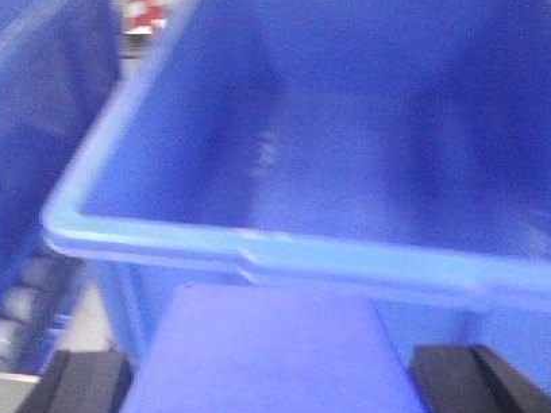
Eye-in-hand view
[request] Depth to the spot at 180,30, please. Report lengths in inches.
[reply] around 22.6 inches
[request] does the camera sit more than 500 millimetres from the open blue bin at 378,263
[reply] no
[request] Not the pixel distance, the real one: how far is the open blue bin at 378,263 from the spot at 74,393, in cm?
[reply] around 26.5 centimetres
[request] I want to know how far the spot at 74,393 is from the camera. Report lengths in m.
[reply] around 0.092 metres
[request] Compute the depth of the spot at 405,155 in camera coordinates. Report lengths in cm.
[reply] around 69.5 centimetres
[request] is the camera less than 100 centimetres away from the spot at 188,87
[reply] yes
